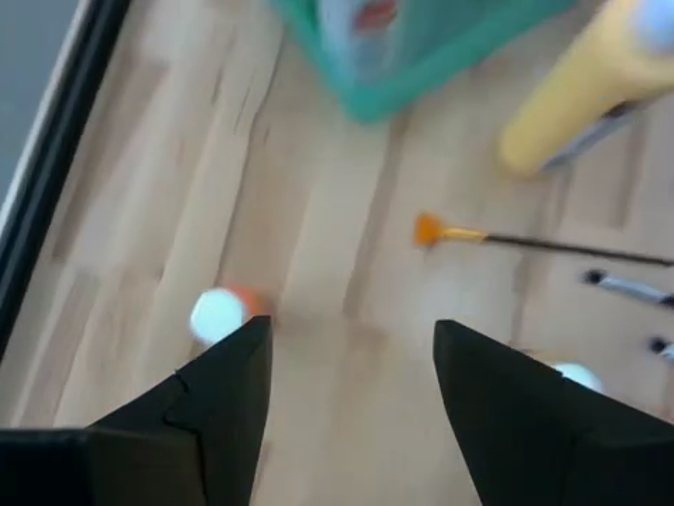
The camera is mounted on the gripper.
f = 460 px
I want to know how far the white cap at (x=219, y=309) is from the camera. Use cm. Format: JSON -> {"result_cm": 22.7}
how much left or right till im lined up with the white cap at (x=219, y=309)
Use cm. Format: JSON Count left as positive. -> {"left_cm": 5.7}
